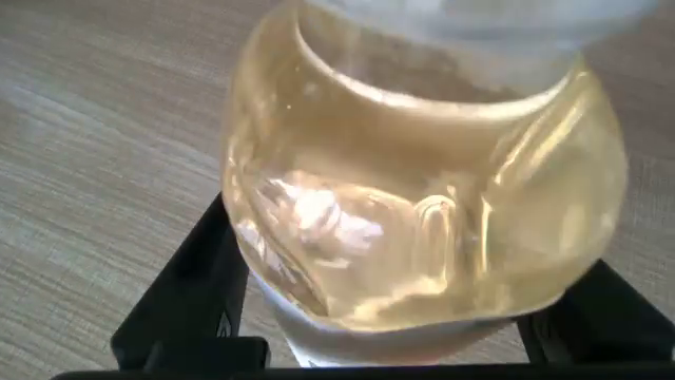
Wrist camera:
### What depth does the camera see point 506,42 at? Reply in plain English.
0.216 metres, roughly.

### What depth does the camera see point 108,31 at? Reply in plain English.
0.248 metres, roughly.

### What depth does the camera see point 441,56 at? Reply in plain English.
0.210 metres, roughly.

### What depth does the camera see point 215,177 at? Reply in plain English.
0.197 metres, roughly.

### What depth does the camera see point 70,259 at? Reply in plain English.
0.178 metres, roughly.

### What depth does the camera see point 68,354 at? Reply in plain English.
0.159 metres, roughly.

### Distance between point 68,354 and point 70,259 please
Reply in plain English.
It comes to 0.047 metres.

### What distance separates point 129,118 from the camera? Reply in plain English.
Estimated at 0.215 metres.

